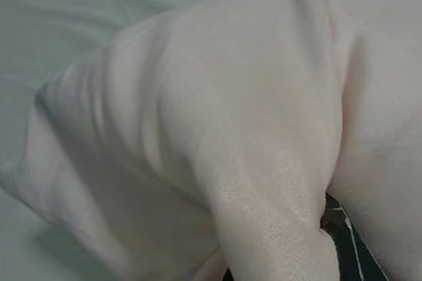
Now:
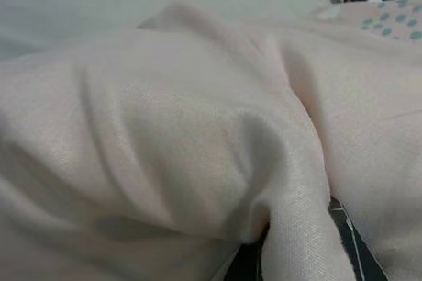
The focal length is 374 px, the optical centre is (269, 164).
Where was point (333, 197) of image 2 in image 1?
moved
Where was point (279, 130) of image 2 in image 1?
moved
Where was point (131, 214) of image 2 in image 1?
moved
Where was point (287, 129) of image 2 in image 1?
moved
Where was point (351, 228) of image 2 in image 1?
on the gripper
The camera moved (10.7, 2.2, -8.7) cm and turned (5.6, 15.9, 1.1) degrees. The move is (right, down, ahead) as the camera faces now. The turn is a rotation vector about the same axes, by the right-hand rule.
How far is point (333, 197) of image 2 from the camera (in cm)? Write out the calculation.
Same point in image 1: it moved, so can't triangulate
Estimated depth ≈ 9.7 cm
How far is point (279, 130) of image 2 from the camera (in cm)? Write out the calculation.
Same point in image 1: it moved, so can't triangulate
Estimated depth ≈ 7.6 cm
